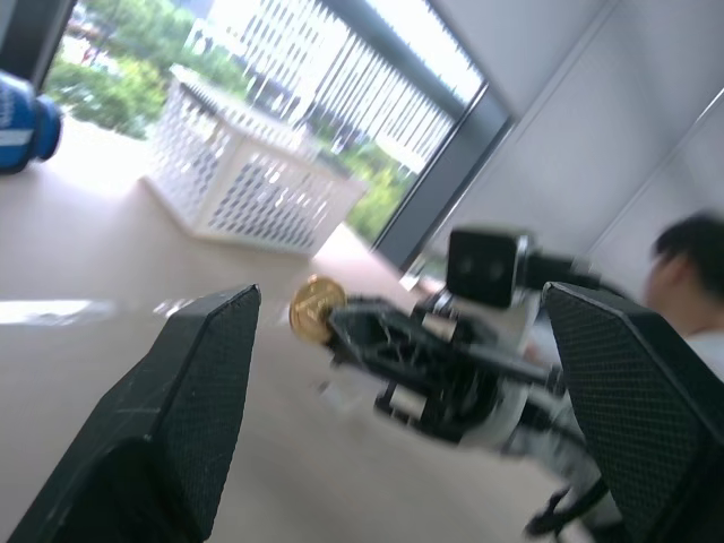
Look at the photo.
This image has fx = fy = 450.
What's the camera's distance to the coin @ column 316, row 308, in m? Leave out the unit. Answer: 0.194
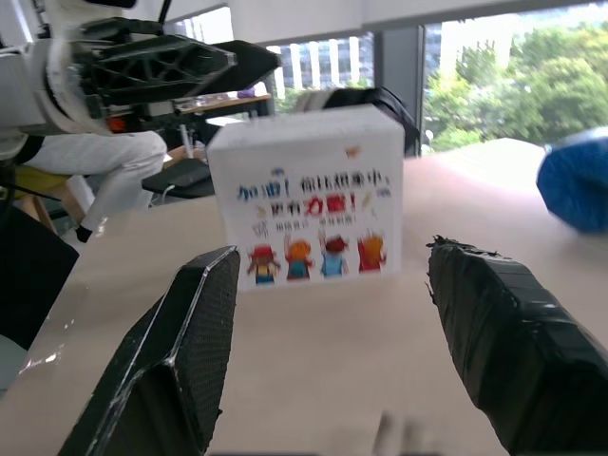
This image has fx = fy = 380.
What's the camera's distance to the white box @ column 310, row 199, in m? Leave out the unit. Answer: 0.320
